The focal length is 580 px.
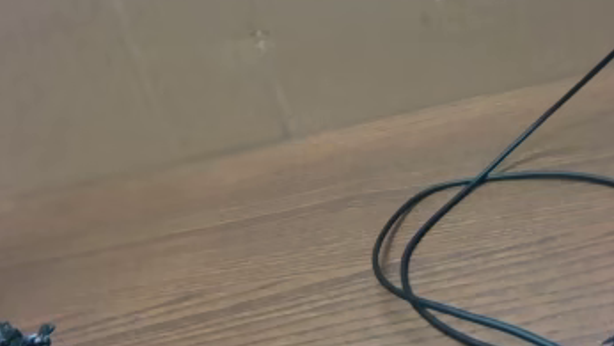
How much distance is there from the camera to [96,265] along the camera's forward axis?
53.9 cm

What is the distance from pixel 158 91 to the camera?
2.173 ft

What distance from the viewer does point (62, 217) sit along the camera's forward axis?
2.177 feet

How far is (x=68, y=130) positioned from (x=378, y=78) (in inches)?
14.98

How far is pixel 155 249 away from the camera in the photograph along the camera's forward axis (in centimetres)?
53.2

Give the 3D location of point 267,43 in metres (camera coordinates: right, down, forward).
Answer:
(-0.042, -0.140, 0.616)

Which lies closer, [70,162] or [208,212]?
[208,212]

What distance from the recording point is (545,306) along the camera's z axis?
13.09 inches

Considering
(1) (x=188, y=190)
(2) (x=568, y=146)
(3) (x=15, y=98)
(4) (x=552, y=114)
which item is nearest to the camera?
(2) (x=568, y=146)

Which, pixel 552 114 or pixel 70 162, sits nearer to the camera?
pixel 552 114

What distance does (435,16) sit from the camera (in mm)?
576

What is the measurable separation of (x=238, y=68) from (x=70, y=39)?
0.194 meters

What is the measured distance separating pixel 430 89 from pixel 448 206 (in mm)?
203

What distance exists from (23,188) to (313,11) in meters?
0.449

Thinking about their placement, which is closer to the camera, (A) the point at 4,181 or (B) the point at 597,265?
(B) the point at 597,265

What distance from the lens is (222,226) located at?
1.751 ft

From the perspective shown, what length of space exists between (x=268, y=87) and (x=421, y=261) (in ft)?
1.016

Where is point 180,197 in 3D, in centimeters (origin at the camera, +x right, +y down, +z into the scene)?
(-13.2, 2.5, 61.2)

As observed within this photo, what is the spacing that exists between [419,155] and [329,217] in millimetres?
111

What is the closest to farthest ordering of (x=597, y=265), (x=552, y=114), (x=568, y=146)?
(x=597, y=265) < (x=568, y=146) < (x=552, y=114)

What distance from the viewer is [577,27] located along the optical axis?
1.833 feet

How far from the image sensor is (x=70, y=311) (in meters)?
0.487

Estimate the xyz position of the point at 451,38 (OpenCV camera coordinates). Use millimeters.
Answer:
(149, -139, 583)
